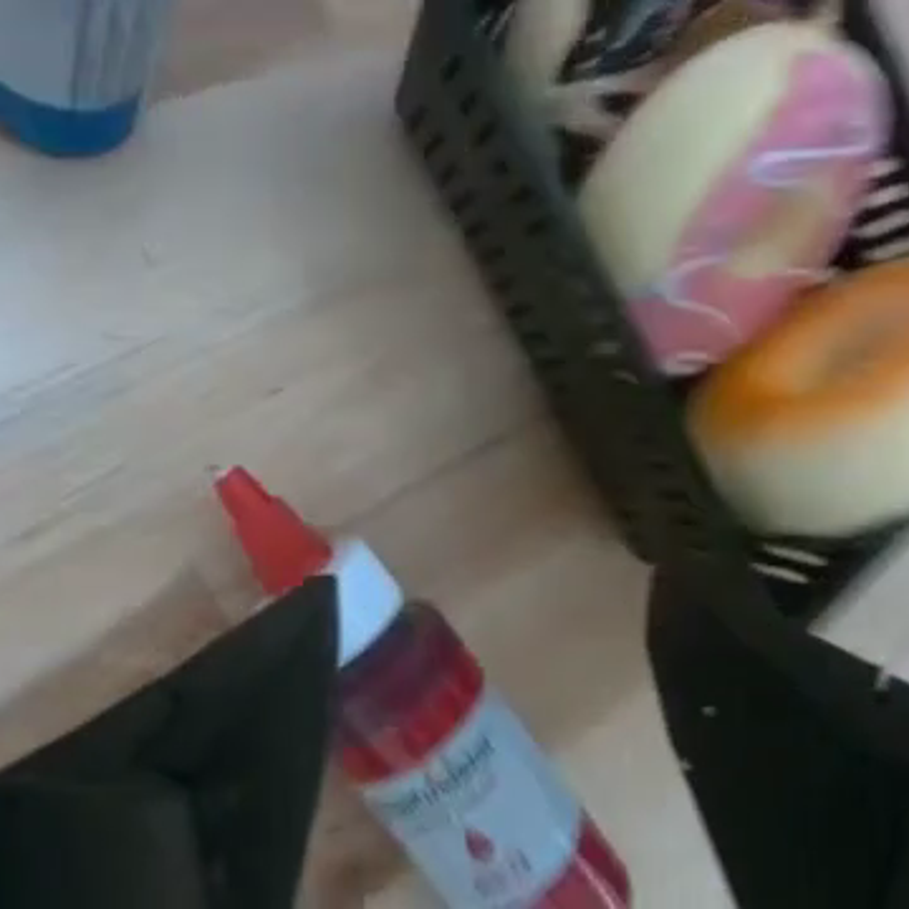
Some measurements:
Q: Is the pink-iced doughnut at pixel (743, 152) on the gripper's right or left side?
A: For the pink-iced doughnut at pixel (743, 152), it's right.
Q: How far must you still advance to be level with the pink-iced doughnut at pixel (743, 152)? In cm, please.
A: 6.4 centimetres or so.
